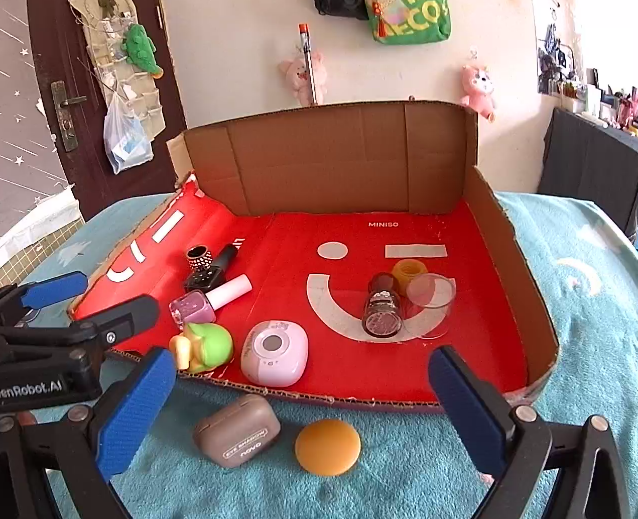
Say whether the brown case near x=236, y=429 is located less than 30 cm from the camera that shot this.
yes
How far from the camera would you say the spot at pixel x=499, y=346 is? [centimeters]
18.4 cm
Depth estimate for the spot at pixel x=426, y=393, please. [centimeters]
18.3 cm
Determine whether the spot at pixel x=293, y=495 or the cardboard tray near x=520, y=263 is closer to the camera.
the spot at pixel x=293, y=495
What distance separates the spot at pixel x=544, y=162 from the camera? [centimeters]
117.7 cm
